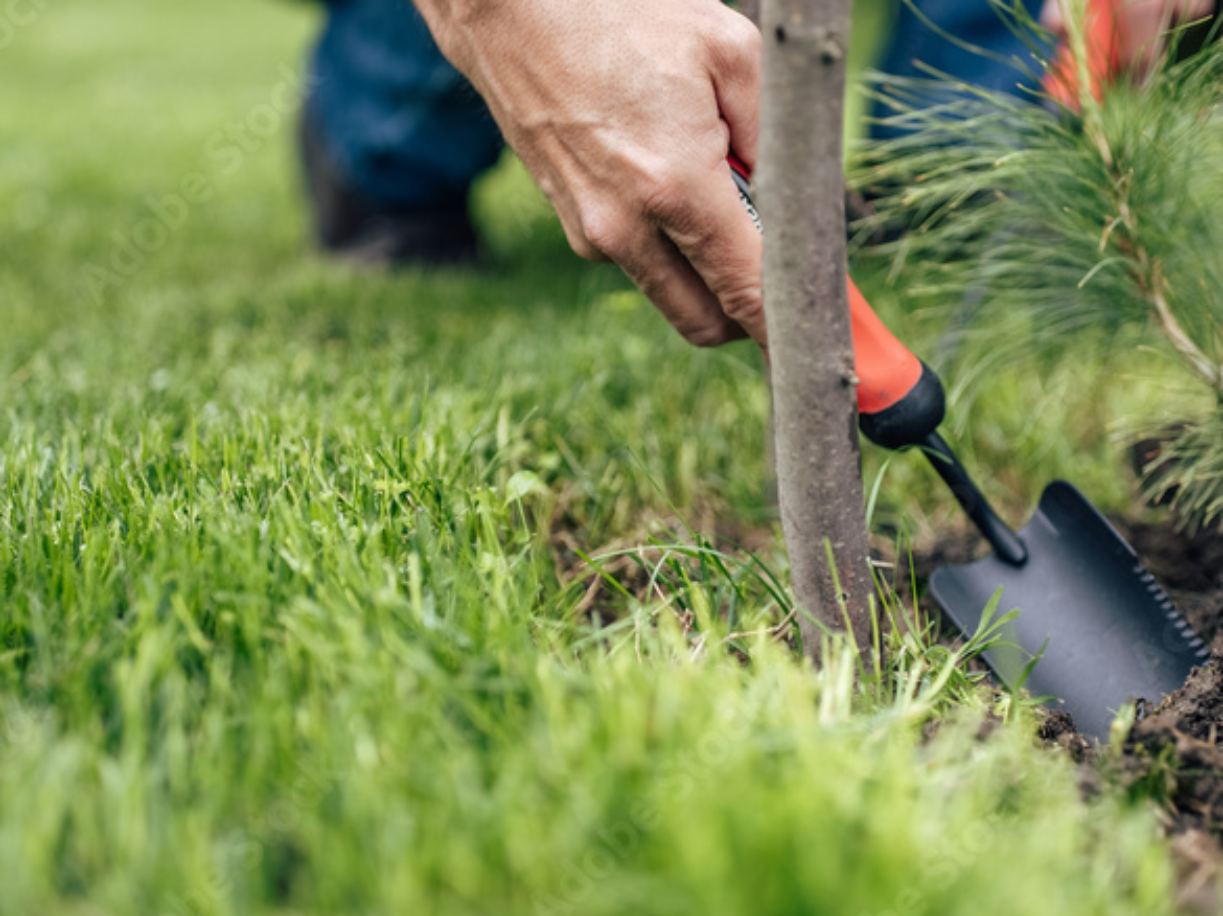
Input: Is the spot at [728, 65] further away from the camera than the dark shoe? Return JSON.
Output: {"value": false}
Input: Distance from the spot at [728, 65] to the orange trowel handle seen at [879, 367] (mm)? Return JSON.
Output: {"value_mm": 109}
Input: Determine whether the spot at [159, 620] or the spot at [1017, 333] is closer to the camera. Return JSON.
Output: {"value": "spot at [159, 620]"}
Input: distance camera the orange trowel handle seen at [879, 367]
[mm] Return JSON.
Output: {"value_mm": 500}
Input: quick q: the spot at [402, 241] under 700 mm from the cam? Return JSON.
Output: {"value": false}
